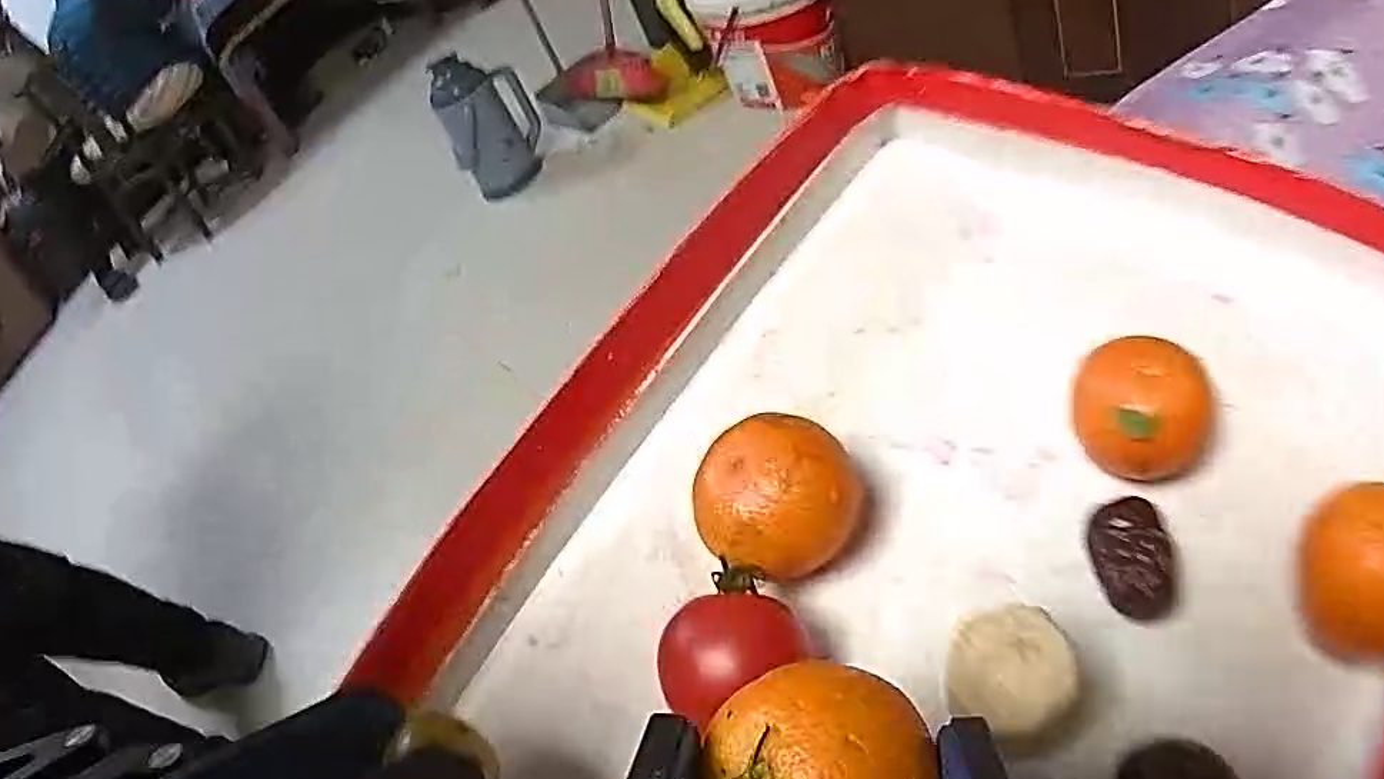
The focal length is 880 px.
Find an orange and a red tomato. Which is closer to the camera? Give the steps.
Orange: pixel (816, 759), depth ≈ 10.9 cm
Red tomato: pixel (729, 638), depth ≈ 16.8 cm
Comparison: 10.9 < 16.8
Closer: orange
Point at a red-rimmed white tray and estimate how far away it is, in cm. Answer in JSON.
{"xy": [911, 276], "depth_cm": 24.2}
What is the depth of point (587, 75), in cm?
197.4
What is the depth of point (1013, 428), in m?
0.210
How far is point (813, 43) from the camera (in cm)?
158.4
